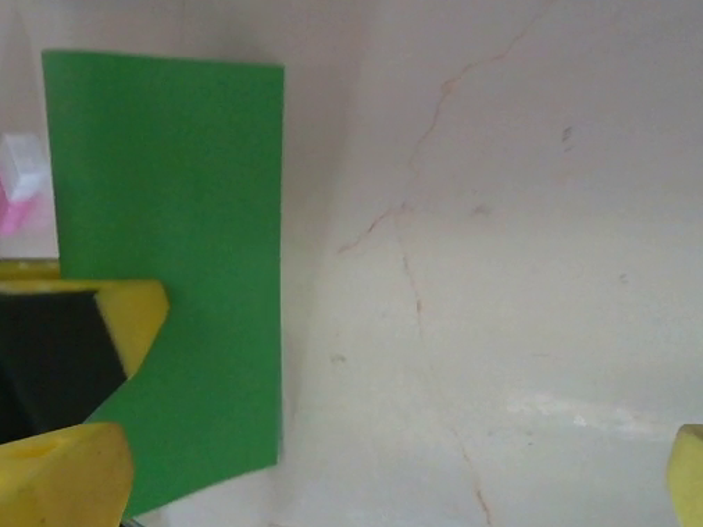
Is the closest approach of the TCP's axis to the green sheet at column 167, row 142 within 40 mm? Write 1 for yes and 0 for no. 0
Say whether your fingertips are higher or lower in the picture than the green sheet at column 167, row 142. lower
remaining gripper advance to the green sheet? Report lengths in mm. 145
